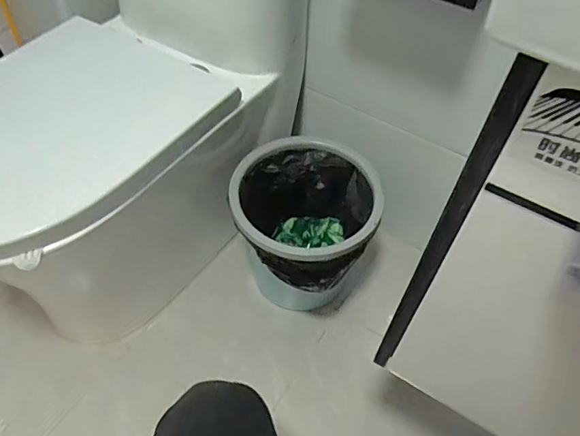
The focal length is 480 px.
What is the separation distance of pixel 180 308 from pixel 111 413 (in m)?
0.232

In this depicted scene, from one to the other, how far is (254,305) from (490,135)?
2.449 ft

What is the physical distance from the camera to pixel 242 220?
0.833 metres

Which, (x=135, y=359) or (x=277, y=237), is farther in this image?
(x=277, y=237)

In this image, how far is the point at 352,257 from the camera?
0.819 m

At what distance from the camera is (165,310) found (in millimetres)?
1000

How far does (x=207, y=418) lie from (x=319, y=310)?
548 mm

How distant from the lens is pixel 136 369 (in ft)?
2.959

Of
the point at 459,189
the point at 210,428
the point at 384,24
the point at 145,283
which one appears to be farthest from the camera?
the point at 145,283

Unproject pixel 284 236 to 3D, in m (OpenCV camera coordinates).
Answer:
(-0.012, 0.040, 1.025)

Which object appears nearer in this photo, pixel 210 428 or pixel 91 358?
pixel 210 428

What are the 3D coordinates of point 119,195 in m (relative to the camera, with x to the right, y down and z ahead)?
(-0.227, -0.029, 0.640)

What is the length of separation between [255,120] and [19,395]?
0.725 meters

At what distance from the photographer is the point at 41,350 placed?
3.210 feet

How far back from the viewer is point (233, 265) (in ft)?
3.387

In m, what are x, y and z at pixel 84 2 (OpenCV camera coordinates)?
(-0.405, -0.424, 0.944)

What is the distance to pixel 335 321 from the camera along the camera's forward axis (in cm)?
100.0

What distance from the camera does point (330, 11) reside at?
87.6 centimetres

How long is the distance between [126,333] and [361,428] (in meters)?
0.500

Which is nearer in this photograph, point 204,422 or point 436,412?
point 204,422

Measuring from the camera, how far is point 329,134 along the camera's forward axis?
1070mm

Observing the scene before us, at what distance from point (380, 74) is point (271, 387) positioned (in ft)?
2.061

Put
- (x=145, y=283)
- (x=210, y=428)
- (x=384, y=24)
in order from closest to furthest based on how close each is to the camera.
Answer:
(x=210, y=428) → (x=384, y=24) → (x=145, y=283)
